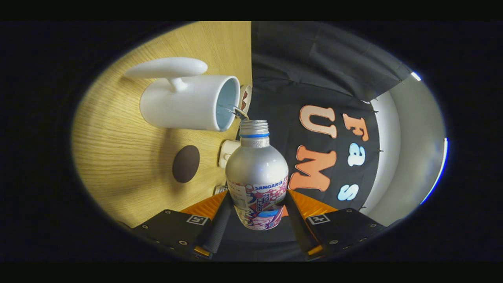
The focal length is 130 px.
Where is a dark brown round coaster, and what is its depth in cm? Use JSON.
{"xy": [189, 151], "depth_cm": 23.2}
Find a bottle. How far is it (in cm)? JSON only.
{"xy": [257, 166], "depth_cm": 10.4}
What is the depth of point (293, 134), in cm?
80.7
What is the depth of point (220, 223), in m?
0.086
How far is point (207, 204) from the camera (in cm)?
10.4
